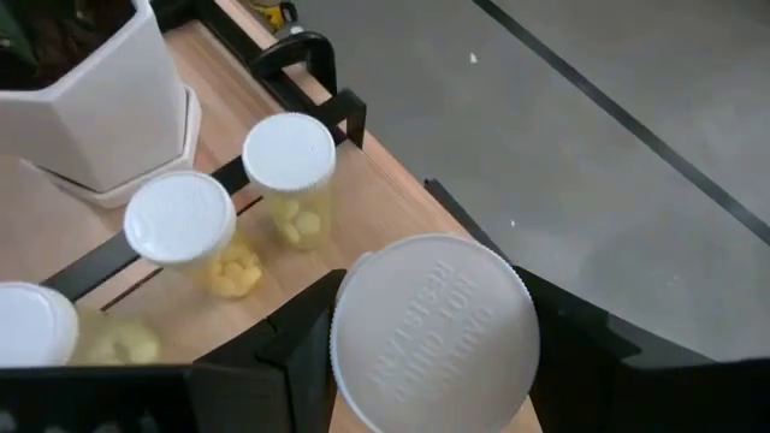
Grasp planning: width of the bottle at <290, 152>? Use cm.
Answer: 2.1 centimeters
